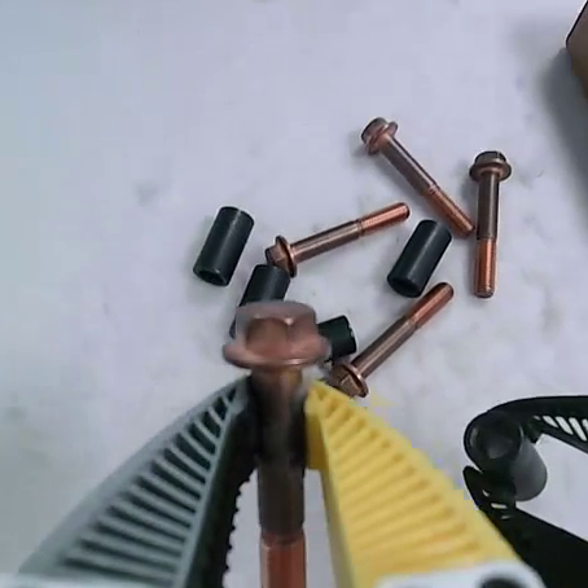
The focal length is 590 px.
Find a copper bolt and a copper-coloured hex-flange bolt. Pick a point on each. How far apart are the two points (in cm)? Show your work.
Copper bolt: pixel (491, 167), depth: about 27.3 cm
Copper-coloured hex-flange bolt: pixel (378, 134), depth: about 27.8 cm
Gap in the image plane: about 5.4 cm
Depth gap = 27.8 - 27.3 = 0.5 cm
Total distance = sqrt(gap in the image plane^2 + depth gap^2) = sqrt(5.4^2 + 0.5^2) = 5.4 cm
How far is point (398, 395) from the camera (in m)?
0.25
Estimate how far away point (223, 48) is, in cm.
30.1
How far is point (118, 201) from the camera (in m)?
0.27
